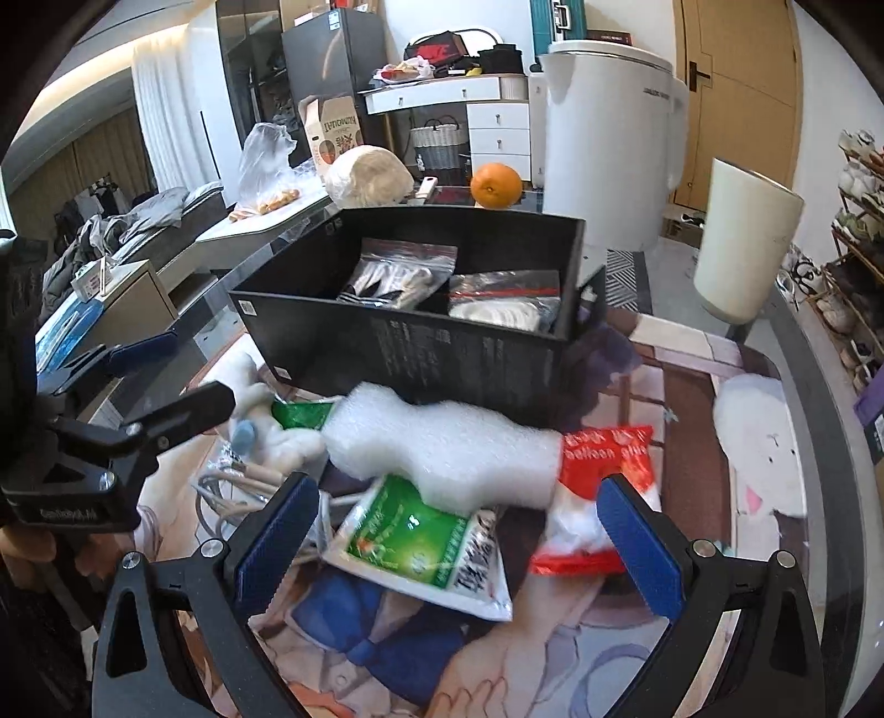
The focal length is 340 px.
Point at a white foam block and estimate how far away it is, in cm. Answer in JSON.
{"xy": [468, 459], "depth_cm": 11.7}
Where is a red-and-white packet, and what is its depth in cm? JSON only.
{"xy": [575, 544], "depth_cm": 11.1}
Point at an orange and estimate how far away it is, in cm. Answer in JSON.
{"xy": [495, 185], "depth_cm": 35.3}
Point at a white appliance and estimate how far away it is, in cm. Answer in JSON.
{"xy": [642, 120], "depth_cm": 20.6}
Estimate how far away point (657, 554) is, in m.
0.07
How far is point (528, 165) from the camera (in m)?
1.58
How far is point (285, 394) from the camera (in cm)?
19.9
